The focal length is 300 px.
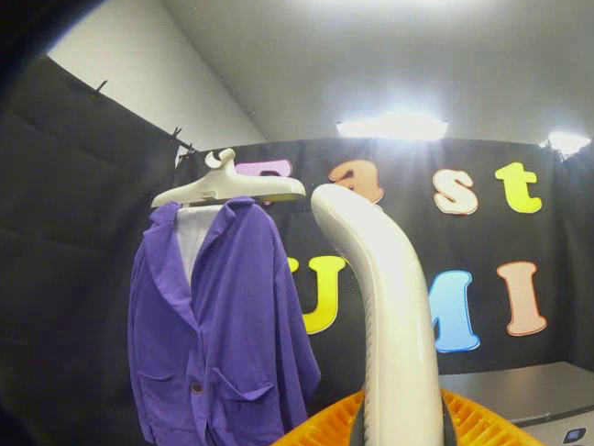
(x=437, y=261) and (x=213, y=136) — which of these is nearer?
(x=437, y=261)

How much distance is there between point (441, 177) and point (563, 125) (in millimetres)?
3029

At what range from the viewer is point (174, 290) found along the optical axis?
52.7 centimetres

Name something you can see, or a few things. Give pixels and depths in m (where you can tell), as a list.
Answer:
- steamer handle (394,332): 0.112 m
- white hanger (225,187)
- purple jacket (220,332): 0.471 m
- grey cabinet (541,393): 0.320 m

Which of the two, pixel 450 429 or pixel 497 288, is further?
pixel 497 288

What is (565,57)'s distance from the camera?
5.060 feet

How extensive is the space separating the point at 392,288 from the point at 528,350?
98.5 cm

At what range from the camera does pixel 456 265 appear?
0.90 metres

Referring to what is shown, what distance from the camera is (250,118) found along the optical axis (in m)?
3.90

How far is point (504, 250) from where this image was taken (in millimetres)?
876

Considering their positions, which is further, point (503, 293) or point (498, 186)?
point (498, 186)

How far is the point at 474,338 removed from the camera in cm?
76.0

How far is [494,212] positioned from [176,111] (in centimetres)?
264.7

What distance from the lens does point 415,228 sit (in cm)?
101.9

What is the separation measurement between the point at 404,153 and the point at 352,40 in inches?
78.17

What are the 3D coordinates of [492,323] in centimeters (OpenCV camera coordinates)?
(61.7, 37.3, 76.8)

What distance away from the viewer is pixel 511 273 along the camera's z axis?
0.83 m

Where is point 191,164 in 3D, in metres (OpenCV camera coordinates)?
(-0.623, -0.380, 1.617)
